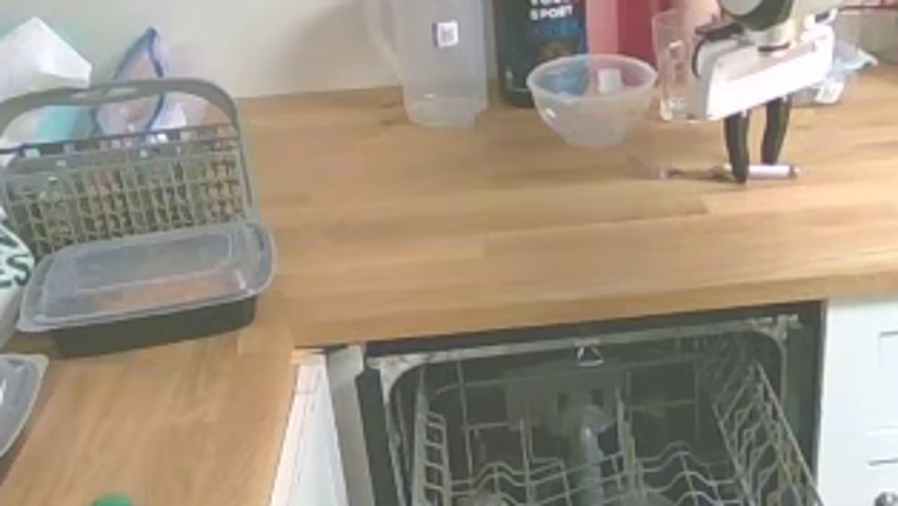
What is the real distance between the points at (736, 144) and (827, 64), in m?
0.145
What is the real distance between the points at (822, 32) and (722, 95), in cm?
14.8
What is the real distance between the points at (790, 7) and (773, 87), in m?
0.210
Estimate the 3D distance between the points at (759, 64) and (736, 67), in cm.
3.5
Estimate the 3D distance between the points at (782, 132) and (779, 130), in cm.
0.7
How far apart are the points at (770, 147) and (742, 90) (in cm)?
11.7
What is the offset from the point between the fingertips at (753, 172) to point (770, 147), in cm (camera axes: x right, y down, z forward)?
1.9, -3.0, -0.3
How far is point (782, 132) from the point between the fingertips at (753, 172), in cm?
5.6
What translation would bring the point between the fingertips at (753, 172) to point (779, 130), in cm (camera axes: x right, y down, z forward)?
2.6, -4.9, -1.6
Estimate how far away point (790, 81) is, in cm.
126.9
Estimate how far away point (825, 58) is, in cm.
129.1
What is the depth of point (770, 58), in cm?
123.9
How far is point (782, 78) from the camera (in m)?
1.258
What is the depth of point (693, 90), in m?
1.208
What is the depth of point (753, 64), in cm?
122.6
